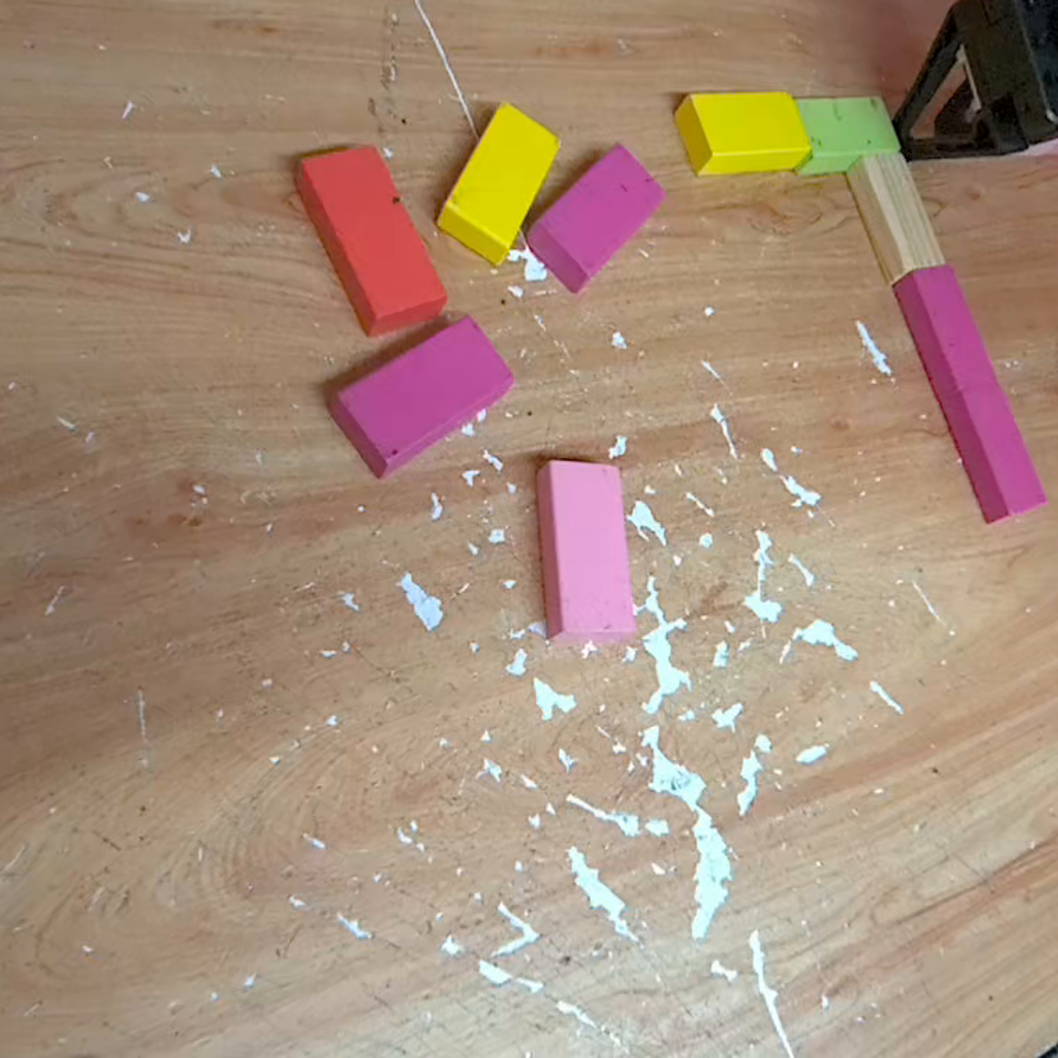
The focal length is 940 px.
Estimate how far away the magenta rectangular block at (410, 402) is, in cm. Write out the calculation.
Real size ≈ 6.1 cm
Edges: (351, 440), (493, 349)
Apparent size = √((493 − 351)² + (440 − 349)²) = 169 px
Distance = focal length × real size / apparent size = 940 × 6.1 / 169 = 33.9 cm
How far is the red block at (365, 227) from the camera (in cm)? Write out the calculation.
Real size ≈ 6.5 cm
Edges: (329, 152), (412, 324)
Apparent size = √((412 − 329)² + (324 − 152)²) = 191 px
Distance = focal length × real size / apparent size = 940 × 6.5 / 191 = 32.0 cm
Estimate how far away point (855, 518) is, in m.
0.41
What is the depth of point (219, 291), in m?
0.32
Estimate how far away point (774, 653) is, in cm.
37.5
